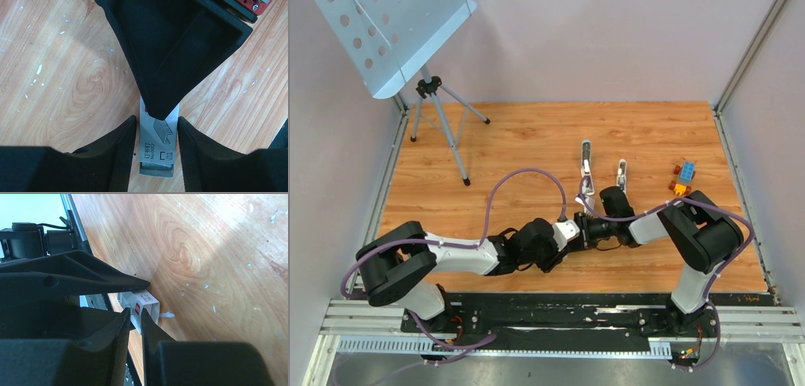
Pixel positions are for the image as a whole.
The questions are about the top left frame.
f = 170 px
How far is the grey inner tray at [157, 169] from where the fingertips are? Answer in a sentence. It's 0.044 m.
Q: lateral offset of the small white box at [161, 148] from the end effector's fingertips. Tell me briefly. Estimate: 0.004 m to the right.
